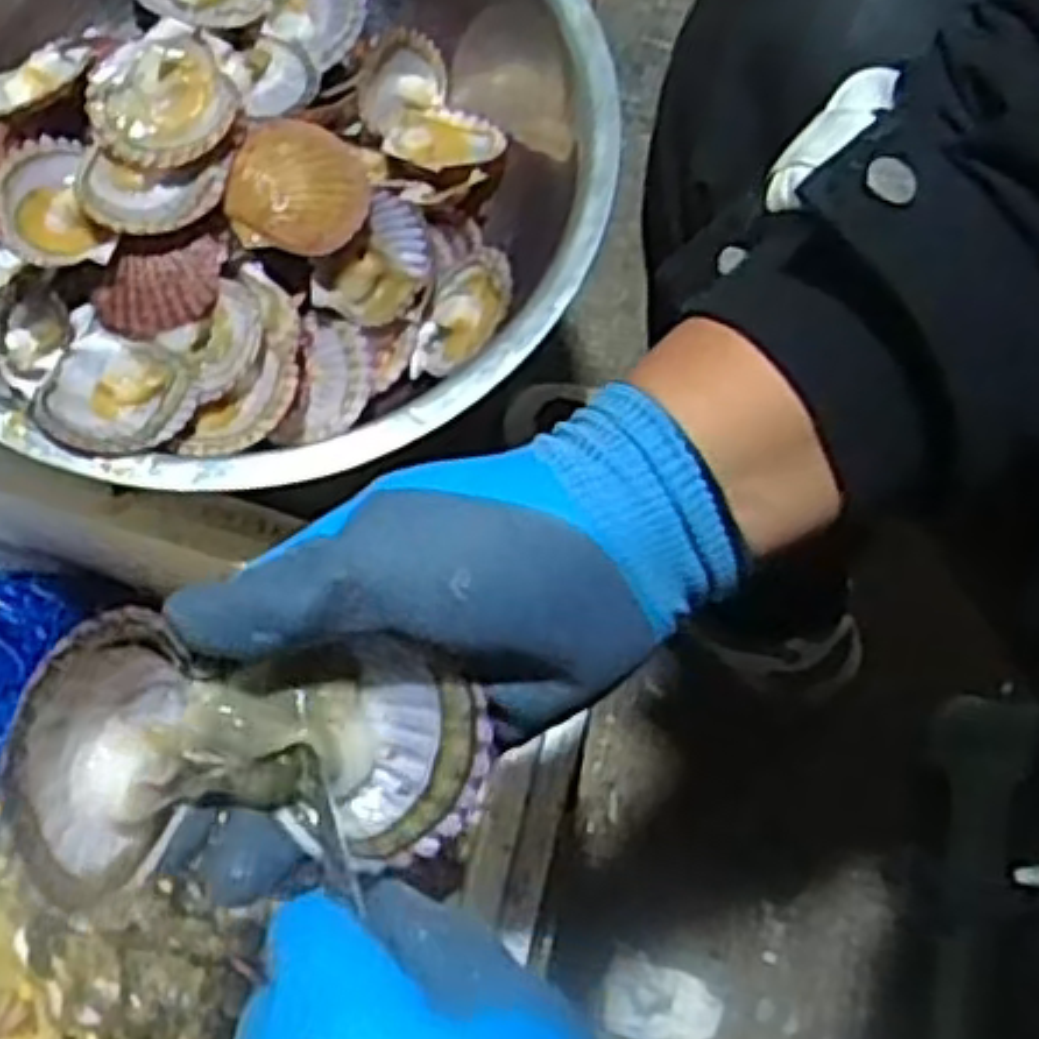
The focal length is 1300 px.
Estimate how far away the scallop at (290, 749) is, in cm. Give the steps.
Edges: (0, 774), (492, 730)
Actual span ≈ 13.7 cm
Span in the image = sqrt((492 - 0)^2 + (774 - 730)^2) = 494 px
Depth = focal length * actual span / span in the image = 1300 * 13.7 / 494 = 36.1 cm
